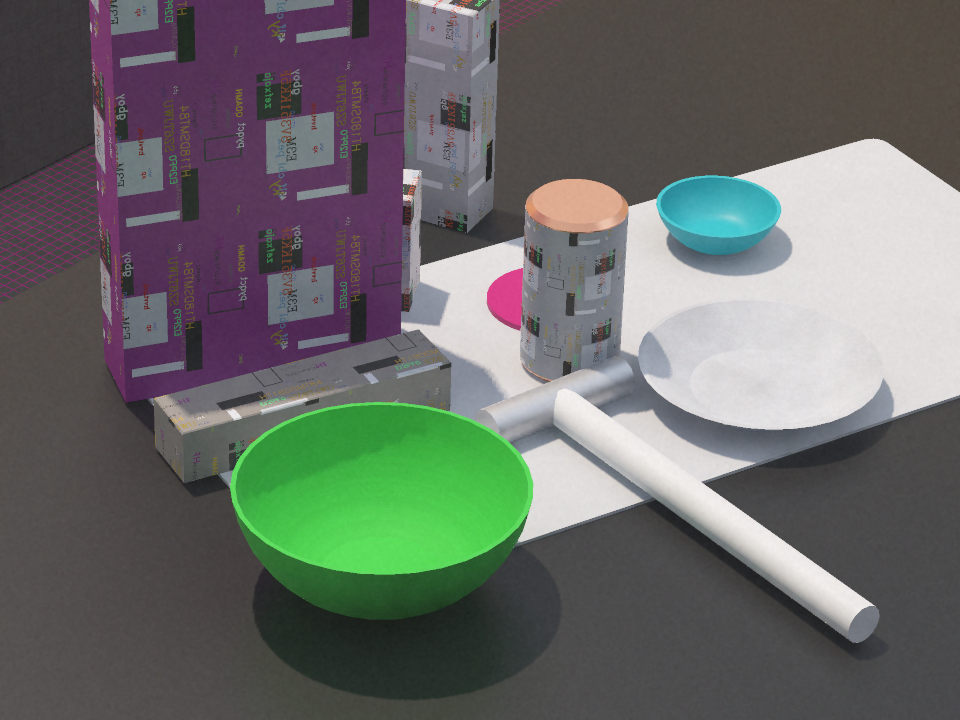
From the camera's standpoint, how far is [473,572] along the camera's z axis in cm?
182.0

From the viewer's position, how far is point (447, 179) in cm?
224.0

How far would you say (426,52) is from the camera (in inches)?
86.49

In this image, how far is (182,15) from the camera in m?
1.925

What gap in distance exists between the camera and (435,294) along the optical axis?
2180 millimetres

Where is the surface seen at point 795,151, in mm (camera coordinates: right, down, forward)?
(234, -155, 2371)

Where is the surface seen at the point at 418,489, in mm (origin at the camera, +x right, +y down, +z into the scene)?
(-37, 79, 1944)

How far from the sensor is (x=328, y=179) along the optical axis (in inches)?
79.59

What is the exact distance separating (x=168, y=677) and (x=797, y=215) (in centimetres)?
67.8

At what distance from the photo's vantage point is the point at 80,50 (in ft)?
12.583

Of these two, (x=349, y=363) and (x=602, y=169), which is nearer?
(x=349, y=363)

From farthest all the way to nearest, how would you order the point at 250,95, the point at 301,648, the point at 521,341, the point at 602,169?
the point at 602,169, the point at 521,341, the point at 250,95, the point at 301,648

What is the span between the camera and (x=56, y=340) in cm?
212.2

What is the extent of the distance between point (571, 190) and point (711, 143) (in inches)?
13.52

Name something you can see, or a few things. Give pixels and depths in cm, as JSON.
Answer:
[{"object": "can", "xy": [572, 277], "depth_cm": 203.9}, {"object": "bowl", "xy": [381, 506], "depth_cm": 194.4}]

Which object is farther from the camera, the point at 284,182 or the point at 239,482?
the point at 284,182

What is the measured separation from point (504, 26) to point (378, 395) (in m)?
2.249

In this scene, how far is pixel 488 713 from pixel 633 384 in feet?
1.098
